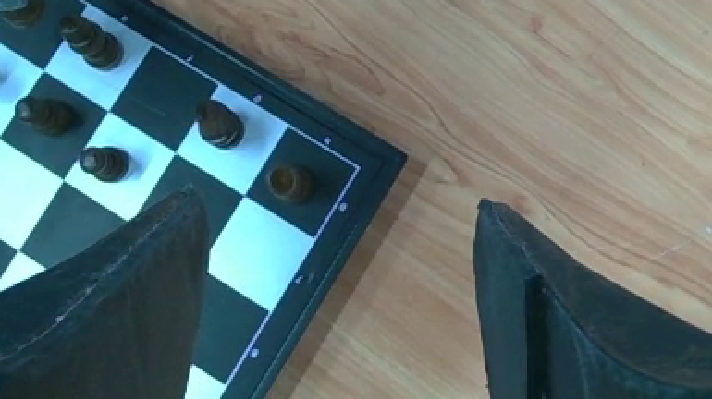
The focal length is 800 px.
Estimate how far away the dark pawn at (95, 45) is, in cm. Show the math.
True size ≈ 2.9 cm
Edges: (61, 22), (119, 62)
Size in the image = √((119 − 61)² + (62 − 22)²) = 70 px
Depth = focal length × true size / size in the image = 800 × 2.9 / 70 = 33.1 cm
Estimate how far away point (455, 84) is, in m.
0.365
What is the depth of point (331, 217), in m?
0.338
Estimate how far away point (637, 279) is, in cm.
34.9
